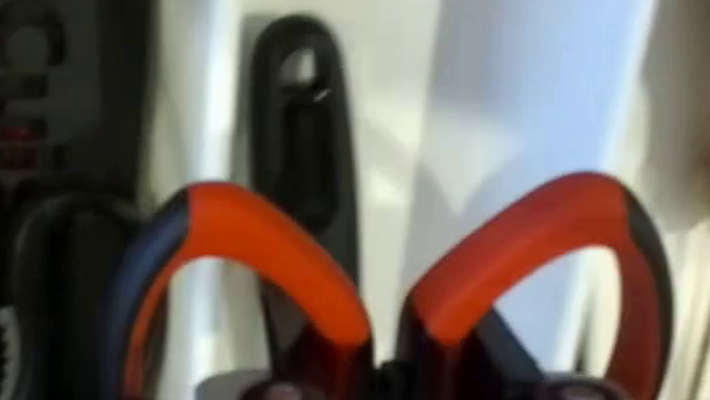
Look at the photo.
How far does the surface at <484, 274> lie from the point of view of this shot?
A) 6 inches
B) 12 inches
A
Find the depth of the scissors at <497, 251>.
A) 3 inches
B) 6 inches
B
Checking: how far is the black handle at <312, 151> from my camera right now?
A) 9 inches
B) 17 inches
A
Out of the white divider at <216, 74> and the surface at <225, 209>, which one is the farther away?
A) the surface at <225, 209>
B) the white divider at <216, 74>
B
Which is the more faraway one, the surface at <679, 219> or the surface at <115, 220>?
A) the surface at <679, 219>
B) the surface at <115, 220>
A
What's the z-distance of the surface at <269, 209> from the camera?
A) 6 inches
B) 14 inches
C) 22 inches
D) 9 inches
A
